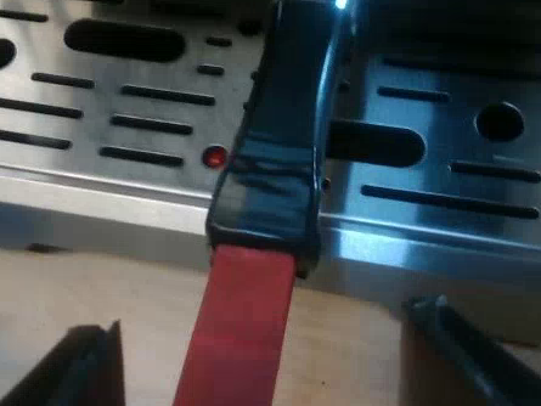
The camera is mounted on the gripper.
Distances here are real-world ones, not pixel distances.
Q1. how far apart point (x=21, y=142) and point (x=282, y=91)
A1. Approx. 6 inches.

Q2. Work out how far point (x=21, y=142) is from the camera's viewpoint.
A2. Approx. 12 inches.

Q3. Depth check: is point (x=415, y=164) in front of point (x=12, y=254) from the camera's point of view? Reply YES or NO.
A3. YES.

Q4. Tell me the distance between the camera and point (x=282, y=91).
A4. Approx. 8 inches.

